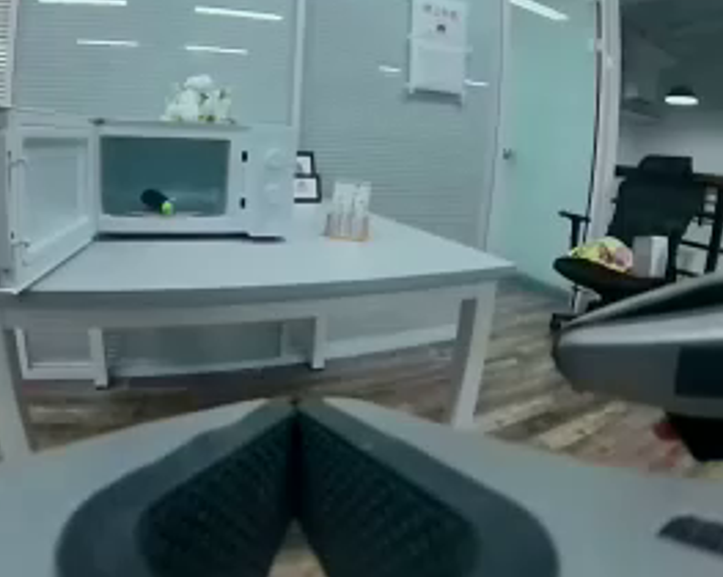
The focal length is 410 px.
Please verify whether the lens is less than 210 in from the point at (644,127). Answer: yes
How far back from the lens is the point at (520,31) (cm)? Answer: 193.9 cm
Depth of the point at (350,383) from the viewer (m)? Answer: 1.766 m
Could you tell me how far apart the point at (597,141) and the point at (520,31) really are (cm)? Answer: 91.2 cm
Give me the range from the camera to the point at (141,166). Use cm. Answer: 96.7 cm
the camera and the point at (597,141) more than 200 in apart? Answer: no
